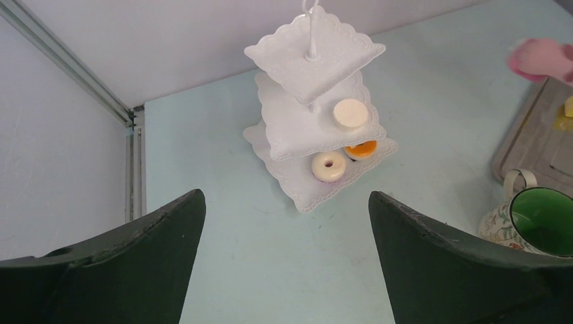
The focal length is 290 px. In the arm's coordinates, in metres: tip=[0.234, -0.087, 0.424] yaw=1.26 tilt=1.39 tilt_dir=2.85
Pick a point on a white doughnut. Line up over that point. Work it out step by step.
White doughnut: at (329, 161)
Where the gripper would land: (319, 285)
Offset right in the image ≈ 0.034 m
Offset up in the image ≈ 0.225 m
Image right, in the arm's axes = (cos(yaw), sin(yaw)) = (cos(1.26), sin(1.26)) = (0.306, 0.952)
Image up, in the arm's axes = (-sin(yaw), cos(yaw)) = (-0.952, 0.306)
Move = offset right × image right + offset up × image up = 0.034 × (0.306, 0.952) + 0.225 × (-0.952, 0.306) = (-0.204, 0.101) m
New position = tip + move = (0.234, -0.087) + (-0.204, 0.101) = (0.030, 0.014) m
Distance to move = √((-0.204)² + 0.101²) = 0.228 m
Lined up before moving (within 0.02 m)? 0.228 ≥ 0.02, so no
